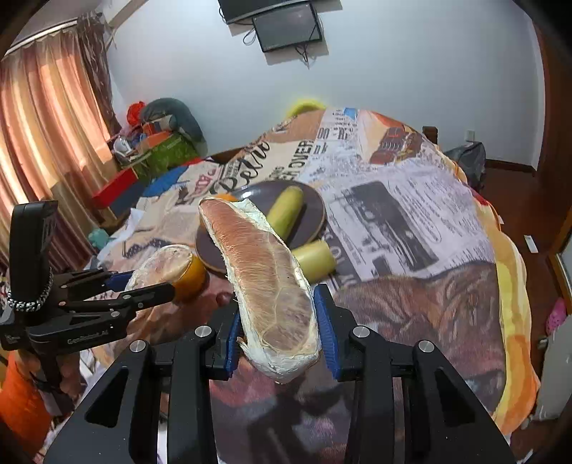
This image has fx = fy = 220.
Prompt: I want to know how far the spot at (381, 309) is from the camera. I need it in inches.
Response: around 7.2 in

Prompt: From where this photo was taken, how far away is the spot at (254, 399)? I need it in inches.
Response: around 5.5 in

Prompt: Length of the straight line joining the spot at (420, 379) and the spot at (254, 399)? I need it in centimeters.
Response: around 14.0 cm

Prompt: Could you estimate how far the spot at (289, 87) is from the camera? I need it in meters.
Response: around 1.245 m

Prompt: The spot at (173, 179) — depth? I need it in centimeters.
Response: around 104.0 cm

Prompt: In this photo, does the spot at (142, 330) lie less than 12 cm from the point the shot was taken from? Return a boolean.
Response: false

